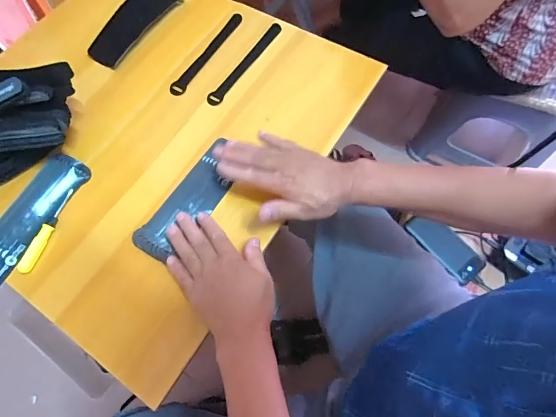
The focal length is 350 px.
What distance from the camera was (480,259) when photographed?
74.3cm

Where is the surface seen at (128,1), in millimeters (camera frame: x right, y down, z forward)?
(-280, -386, 628)

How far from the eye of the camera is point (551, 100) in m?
0.803

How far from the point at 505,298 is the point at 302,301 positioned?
60.2 cm

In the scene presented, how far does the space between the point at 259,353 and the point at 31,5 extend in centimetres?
80.7

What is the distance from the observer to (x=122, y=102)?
0.566 meters

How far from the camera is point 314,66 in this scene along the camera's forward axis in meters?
0.608

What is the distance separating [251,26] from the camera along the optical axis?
628 millimetres

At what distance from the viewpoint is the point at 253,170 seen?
44.8 cm

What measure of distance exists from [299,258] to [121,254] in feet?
1.738

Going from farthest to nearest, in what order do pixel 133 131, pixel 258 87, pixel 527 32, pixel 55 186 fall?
1. pixel 527 32
2. pixel 258 87
3. pixel 133 131
4. pixel 55 186

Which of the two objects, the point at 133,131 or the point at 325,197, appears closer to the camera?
the point at 325,197

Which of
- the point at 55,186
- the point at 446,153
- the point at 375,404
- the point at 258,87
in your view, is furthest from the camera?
the point at 446,153

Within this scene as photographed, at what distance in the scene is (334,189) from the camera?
0.437m

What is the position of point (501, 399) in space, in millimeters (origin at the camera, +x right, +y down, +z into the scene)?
(153, 133, 268)

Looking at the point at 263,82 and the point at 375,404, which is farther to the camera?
the point at 263,82

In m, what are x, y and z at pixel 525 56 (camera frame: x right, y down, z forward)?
(0.444, -0.277, 0.704)

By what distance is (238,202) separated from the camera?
492 millimetres

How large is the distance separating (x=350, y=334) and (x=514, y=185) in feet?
0.970

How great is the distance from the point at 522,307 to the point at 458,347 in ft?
0.210

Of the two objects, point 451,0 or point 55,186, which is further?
point 451,0

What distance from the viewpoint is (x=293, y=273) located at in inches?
36.10

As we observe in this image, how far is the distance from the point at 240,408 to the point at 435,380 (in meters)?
0.180
